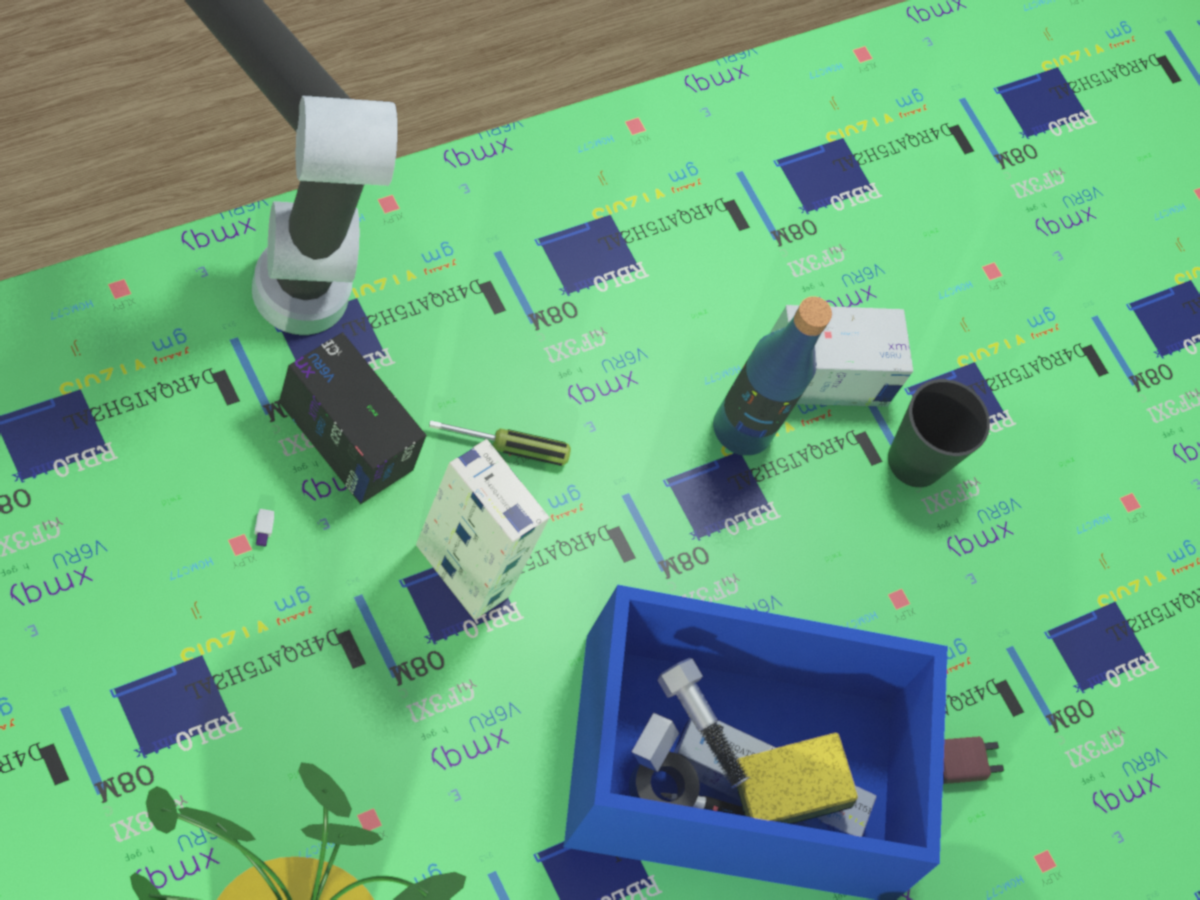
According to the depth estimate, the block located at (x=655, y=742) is 2.17 meters from the camera.
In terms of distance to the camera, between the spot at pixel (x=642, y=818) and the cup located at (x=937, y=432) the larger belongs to the cup located at (x=937, y=432).
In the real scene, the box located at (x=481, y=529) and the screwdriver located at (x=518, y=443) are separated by 0.19 meters, point to point.
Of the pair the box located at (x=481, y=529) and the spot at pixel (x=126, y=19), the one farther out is the spot at pixel (x=126, y=19).
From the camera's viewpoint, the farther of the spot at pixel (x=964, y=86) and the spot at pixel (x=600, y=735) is the spot at pixel (x=964, y=86).
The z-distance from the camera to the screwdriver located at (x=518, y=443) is 2.33 meters.
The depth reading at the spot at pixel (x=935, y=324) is 2.52 meters.
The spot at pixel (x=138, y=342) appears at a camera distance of 2.31 meters.
